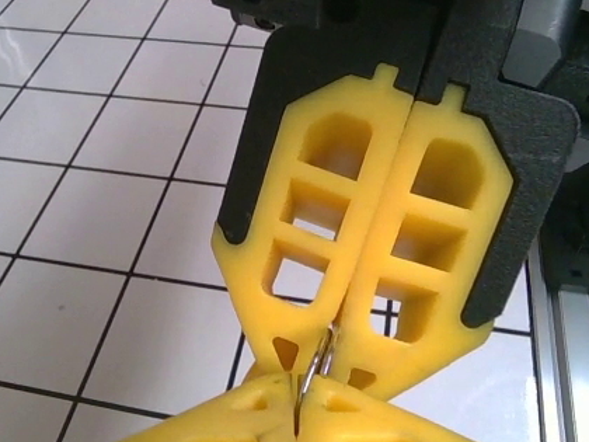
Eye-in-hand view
At what distance from the camera does the surface at (35, 222) appear?
[A] 101.2 cm
[B] 46.5 cm
Answer: B
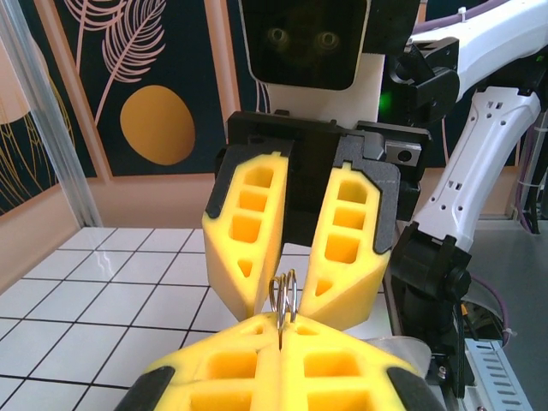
At what distance from the camera does the surface at (14, 362) appear?
[A] 48.8 cm
[B] 120.4 cm
[C] 76.6 cm
[D] 189.0 cm
Answer: A
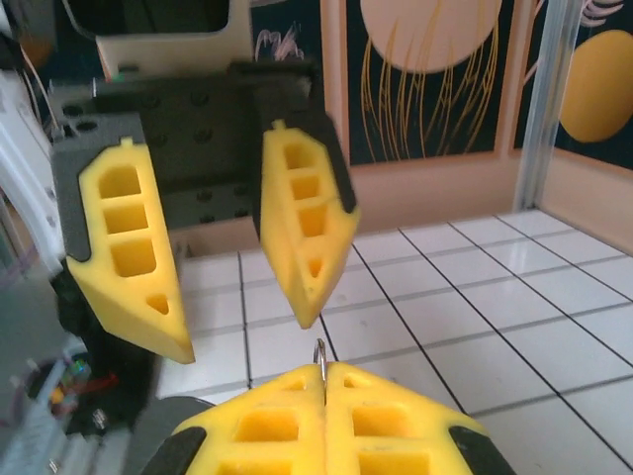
At what distance from the camera does the surface at (524, 320) appear?
[A] 74.7 cm
[B] 48.8 cm
[C] 114.3 cm
[D] 31.9 cm
Answer: B
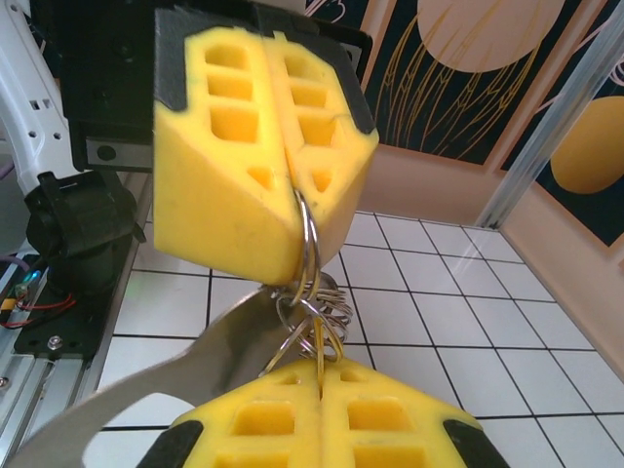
At what distance from the camera does the surface at (358, 33) appear?
[A] 14.1 cm
[B] 30.2 cm
Answer: A
